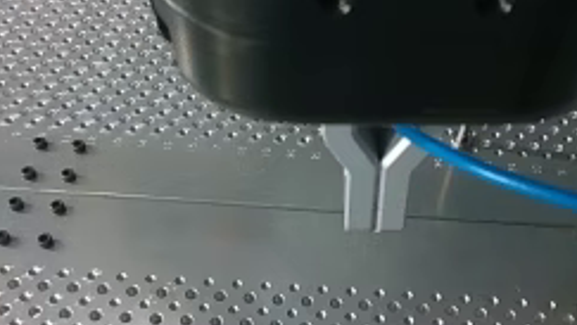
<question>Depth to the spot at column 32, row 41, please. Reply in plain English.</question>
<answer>Along the camera's viewing axis, the spot at column 32, row 41 is 663 millimeters out.</answer>
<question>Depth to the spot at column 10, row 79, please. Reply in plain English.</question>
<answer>Along the camera's viewing axis, the spot at column 10, row 79 is 630 millimeters out.</answer>
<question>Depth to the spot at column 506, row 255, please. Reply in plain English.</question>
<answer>Along the camera's viewing axis, the spot at column 506, row 255 is 521 millimeters out.</answer>
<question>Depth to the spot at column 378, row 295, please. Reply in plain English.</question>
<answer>Along the camera's viewing axis, the spot at column 378, row 295 is 504 millimeters out.</answer>
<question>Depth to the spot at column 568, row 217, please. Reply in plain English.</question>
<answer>Along the camera's viewing axis, the spot at column 568, row 217 is 544 millimeters out.</answer>
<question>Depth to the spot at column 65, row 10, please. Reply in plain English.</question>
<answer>Along the camera's viewing axis, the spot at column 65, row 10 is 692 millimeters out.</answer>
